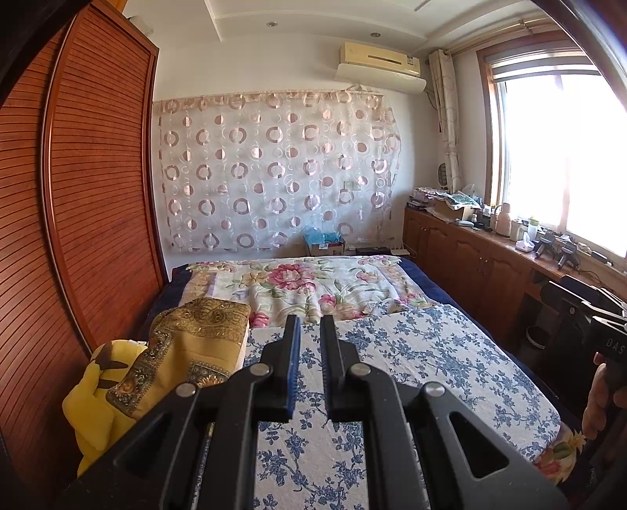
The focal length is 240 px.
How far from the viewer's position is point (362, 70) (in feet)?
5.10

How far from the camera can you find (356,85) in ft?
5.87

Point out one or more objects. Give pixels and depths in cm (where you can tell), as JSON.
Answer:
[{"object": "yellow plush toy", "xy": [94, 396]}, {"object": "blue-and-white floral cloth", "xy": [412, 365], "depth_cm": 39.7}, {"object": "wooden wardrobe", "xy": [78, 204]}, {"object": "pink floral blanket", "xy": [298, 286], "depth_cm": 123.1}, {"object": "gold patterned cushion", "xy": [188, 353], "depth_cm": 33.9}, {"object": "cluttered wooden cabinet", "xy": [490, 255], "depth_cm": 126.2}]

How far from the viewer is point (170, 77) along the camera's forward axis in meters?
1.49

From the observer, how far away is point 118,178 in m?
0.74

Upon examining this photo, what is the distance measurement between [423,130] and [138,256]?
262.5 centimetres

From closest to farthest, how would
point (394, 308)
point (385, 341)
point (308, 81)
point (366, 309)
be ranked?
point (385, 341) → point (394, 308) → point (366, 309) → point (308, 81)

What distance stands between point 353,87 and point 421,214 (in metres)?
1.36

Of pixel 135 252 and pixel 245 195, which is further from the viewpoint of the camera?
pixel 245 195

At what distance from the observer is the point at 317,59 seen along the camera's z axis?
165.9 centimetres

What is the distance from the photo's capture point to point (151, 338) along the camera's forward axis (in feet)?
1.13

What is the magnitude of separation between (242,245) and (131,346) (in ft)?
5.71

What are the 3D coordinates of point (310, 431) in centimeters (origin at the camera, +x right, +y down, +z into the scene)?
(-0.1, 24.1, 27.7)

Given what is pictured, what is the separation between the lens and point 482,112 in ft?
4.49

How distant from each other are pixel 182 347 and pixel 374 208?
214.9 cm

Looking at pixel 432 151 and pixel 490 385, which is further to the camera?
pixel 432 151

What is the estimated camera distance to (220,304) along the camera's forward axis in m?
0.48

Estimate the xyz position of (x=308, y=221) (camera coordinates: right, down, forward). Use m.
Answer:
(-0.023, -0.356, 2.214)
